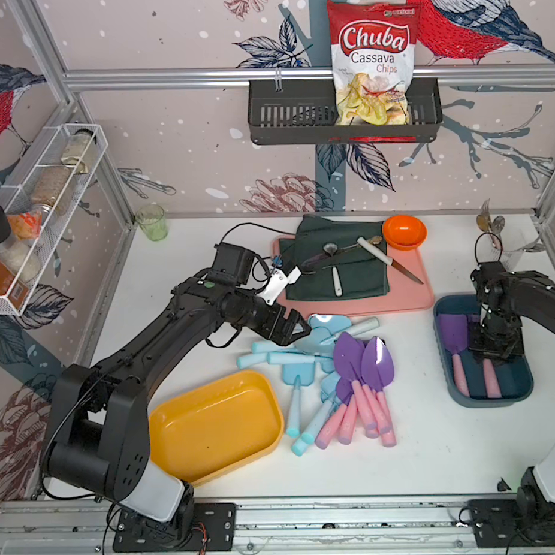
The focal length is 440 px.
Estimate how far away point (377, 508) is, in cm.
77.5
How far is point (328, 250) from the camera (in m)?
1.14
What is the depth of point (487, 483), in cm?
79.8
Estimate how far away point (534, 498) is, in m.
0.66
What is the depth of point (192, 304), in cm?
60.6
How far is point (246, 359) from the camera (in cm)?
90.6
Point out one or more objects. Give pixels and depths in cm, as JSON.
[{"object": "dark metal spoon", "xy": [328, 249], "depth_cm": 115.2}, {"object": "white handled knife", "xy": [378, 254], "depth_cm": 112.0}, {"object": "dark green cloth", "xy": [349, 257], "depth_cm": 112.6}, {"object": "white wire spice rack", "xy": [21, 223], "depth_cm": 69.6}, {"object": "clear cup with utensils", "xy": [494, 226], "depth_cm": 102.9}, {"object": "small green glass", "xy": [150, 217], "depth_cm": 118.6}]
